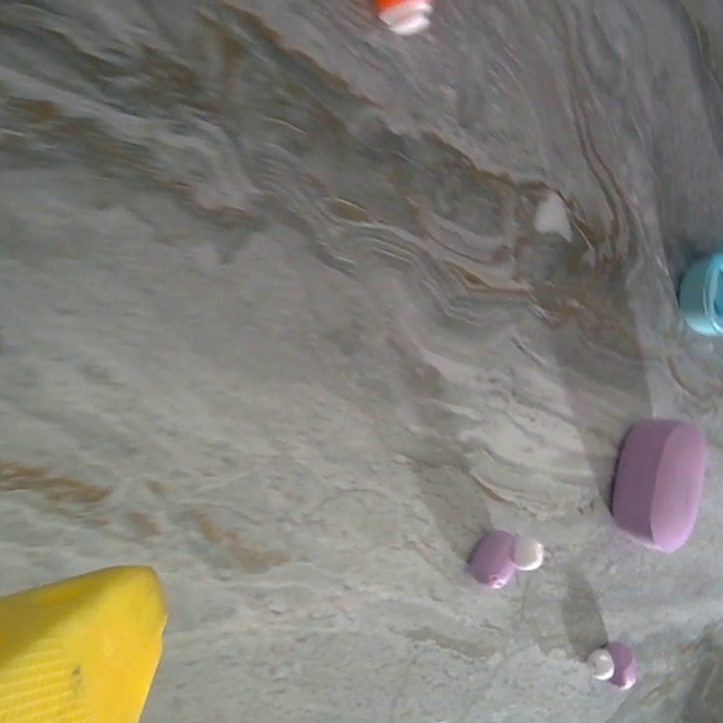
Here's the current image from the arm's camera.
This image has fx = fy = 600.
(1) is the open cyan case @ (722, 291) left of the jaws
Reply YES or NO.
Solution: NO
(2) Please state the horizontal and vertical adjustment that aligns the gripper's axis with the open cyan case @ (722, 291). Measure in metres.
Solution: right: 0.133 metres, then down: 0.024 metres
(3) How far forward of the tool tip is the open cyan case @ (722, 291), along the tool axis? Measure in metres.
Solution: about 0.222 metres
